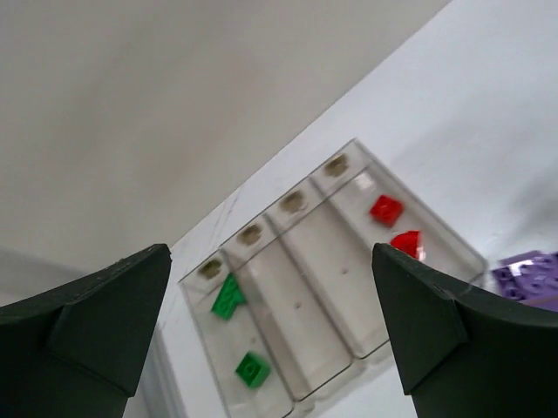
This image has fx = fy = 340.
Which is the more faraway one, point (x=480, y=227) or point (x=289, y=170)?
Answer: Point (x=289, y=170) is further away.
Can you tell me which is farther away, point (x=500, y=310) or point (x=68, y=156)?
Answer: Point (x=68, y=156), it's more distant.
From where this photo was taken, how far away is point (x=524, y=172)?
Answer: About 39.7 centimetres from the camera.
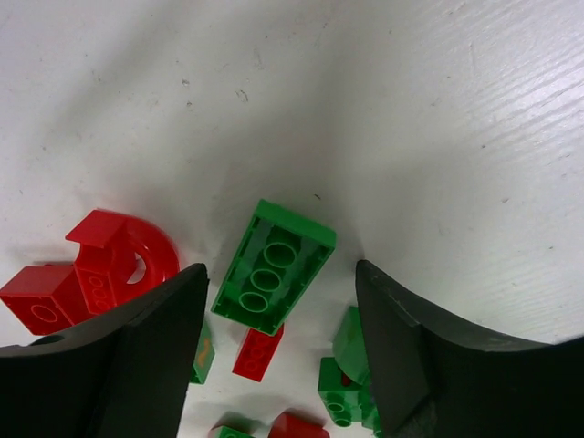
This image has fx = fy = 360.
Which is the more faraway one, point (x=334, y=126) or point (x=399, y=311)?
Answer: Point (x=334, y=126) is further away.
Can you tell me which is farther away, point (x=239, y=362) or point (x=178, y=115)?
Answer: Point (x=239, y=362), it's more distant.
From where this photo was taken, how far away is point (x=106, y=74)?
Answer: About 11.7 centimetres from the camera.
